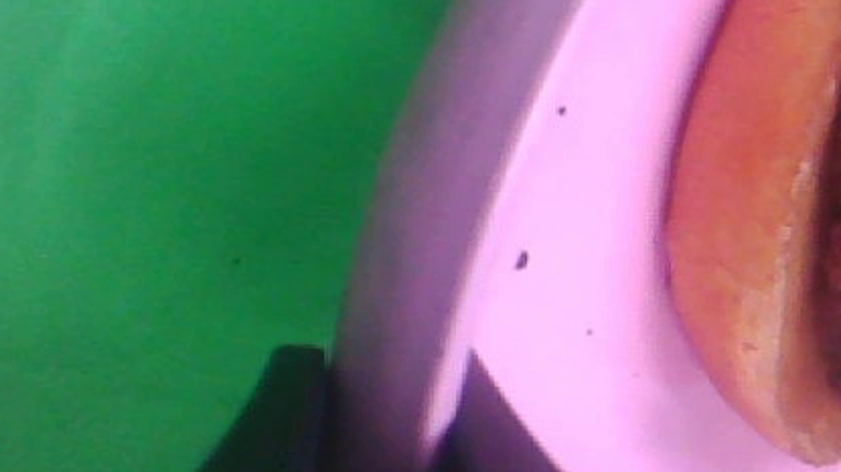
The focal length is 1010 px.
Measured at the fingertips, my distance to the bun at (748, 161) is 73 millimeters.
